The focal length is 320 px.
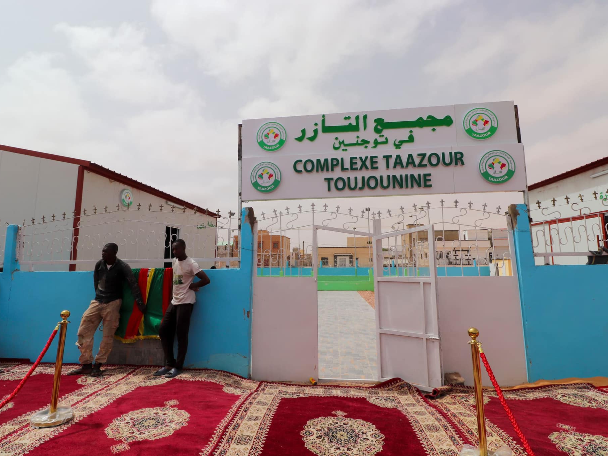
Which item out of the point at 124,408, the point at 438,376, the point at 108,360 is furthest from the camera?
the point at 108,360

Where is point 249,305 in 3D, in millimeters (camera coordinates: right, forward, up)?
(-779, 4552, -1092)

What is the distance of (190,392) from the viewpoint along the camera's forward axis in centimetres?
361

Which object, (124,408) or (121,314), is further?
(121,314)

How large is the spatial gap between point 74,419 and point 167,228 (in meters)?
7.72

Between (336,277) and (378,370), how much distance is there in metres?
16.1

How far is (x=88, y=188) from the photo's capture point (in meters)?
8.15

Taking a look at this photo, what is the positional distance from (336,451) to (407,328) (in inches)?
81.4

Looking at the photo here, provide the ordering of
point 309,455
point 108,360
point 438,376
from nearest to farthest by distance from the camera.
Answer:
point 309,455 < point 438,376 < point 108,360

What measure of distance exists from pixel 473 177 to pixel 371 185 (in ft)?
4.92

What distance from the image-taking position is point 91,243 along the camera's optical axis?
22.4 ft

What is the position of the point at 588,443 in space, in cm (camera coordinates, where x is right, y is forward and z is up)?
(230, 274, -175)

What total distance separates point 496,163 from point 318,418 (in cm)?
429

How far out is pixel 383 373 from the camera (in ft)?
14.3

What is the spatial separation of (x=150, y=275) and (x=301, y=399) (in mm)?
2714

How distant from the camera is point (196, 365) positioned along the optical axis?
4.56 m

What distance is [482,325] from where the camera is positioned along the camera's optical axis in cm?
441

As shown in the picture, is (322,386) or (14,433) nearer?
(14,433)

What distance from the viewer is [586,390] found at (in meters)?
3.92

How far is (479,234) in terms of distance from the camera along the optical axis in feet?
17.4

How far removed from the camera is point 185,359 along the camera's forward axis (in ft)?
15.2

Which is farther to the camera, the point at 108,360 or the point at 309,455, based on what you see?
the point at 108,360

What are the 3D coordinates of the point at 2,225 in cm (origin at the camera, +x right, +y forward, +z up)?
(-748, 774, 7)
